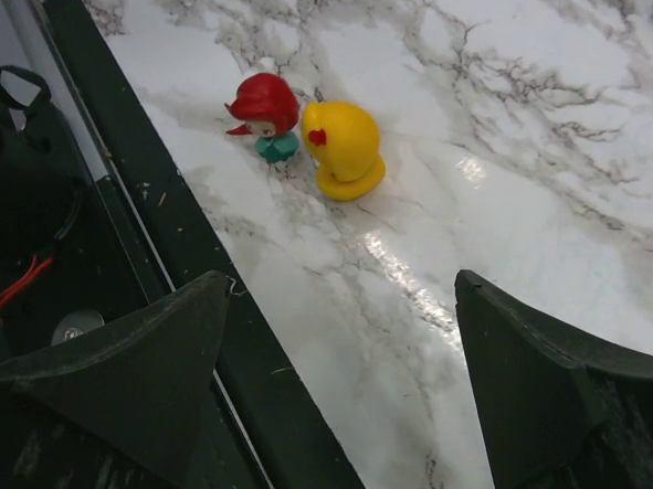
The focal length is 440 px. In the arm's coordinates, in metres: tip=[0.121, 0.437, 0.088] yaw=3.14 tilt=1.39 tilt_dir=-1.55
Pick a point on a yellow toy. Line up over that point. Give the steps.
Yellow toy: at (339, 133)
Where the gripper would land: (365, 338)
Offset right in the image ~ -0.003 m
Offset up in the image ~ 0.082 m
Image right, in the arm's axes = (cos(yaw), sin(yaw)) = (cos(3.14), sin(3.14)) = (-1.000, 0.002)
Image up, in the arm's axes = (-sin(yaw), cos(yaw)) = (-0.002, -1.000)
Move = offset right * image right + offset up * image up = -0.003 * (-1.000, 0.002) + 0.082 * (-0.002, -1.000) = (0.003, -0.082) m
Target = tip + move = (0.121, 0.437) + (0.003, -0.082) = (0.124, 0.355) m
Distance to move = sqrt(0.003**2 + (-0.082)**2) = 0.082 m
Lined up to begin with (within 0.02 m)? 0.082 >= 0.02, so no
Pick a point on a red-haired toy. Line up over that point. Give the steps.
Red-haired toy: at (266, 107)
Where the gripper would land: (365, 338)
Offset right in the image ~ -0.042 m
Offset up in the image ~ 0.108 m
Image right, in the arm's axes = (cos(yaw), sin(yaw)) = (cos(3.14), sin(3.14)) = (-1.000, 0.002)
Image up, in the arm's axes = (-sin(yaw), cos(yaw)) = (-0.002, -1.000)
Move = offset right * image right + offset up * image up = -0.042 * (-1.000, 0.002) + 0.108 * (-0.002, -1.000) = (0.042, -0.108) m
Target = tip + move = (0.121, 0.437) + (0.042, -0.108) = (0.163, 0.329) m
Distance to move = sqrt(0.042**2 + (-0.108)**2) = 0.116 m
Lined up to begin with (within 0.02 m)? 0.116 >= 0.02, so no
